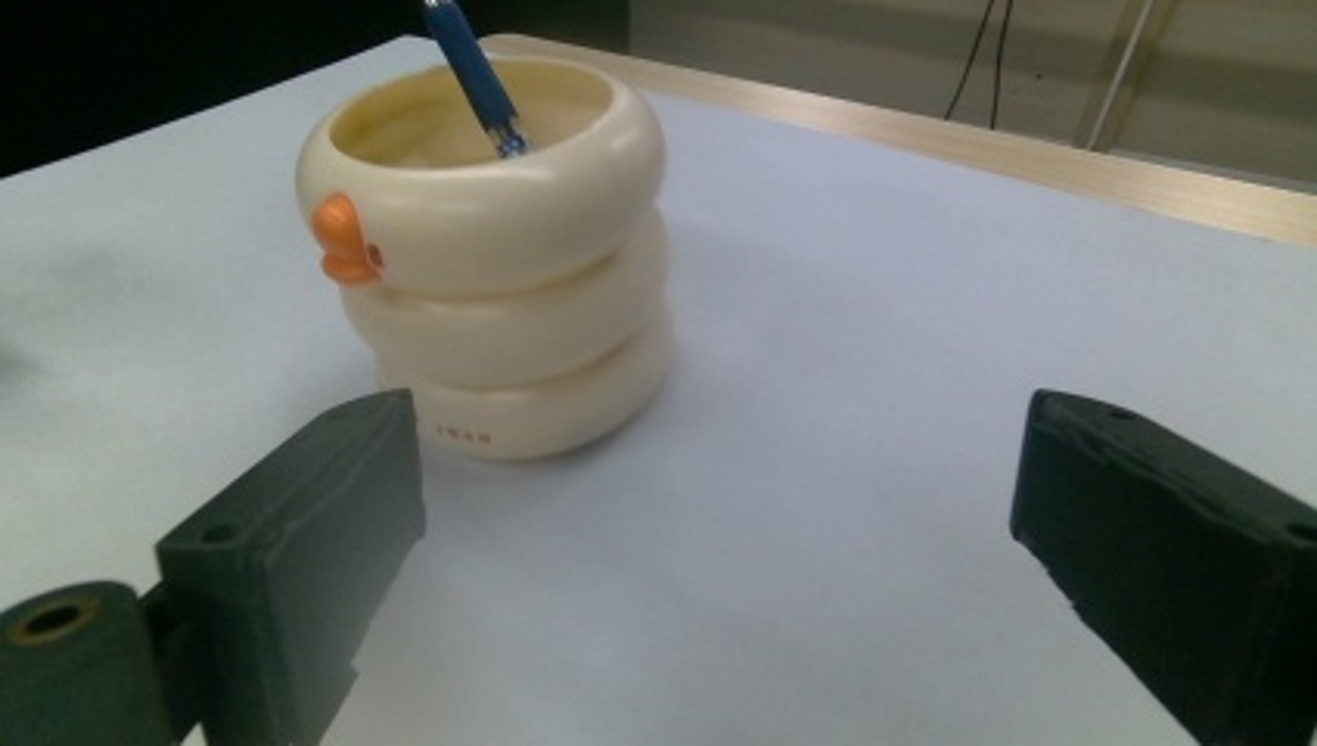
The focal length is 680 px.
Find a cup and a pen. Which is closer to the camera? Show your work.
Cup: at (495, 256), depth ~ 16.1 cm
Pen: at (501, 132), depth ~ 20.1 cm
Compare the depths: 16.1 < 20.1
Closer: cup
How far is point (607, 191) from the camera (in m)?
0.166
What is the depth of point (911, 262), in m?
0.288
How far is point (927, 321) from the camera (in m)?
0.259
